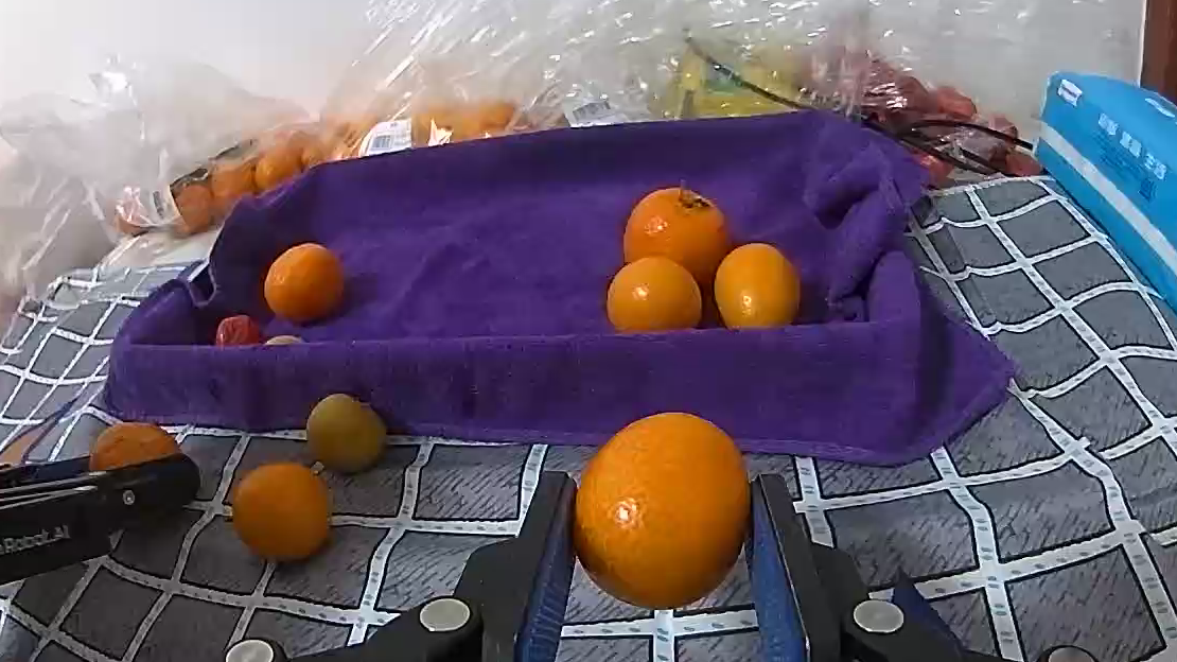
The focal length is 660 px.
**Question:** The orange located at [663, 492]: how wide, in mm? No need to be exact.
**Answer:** Just about 30 millimeters.

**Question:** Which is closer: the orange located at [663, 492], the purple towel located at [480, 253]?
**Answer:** The orange is the nearer one.

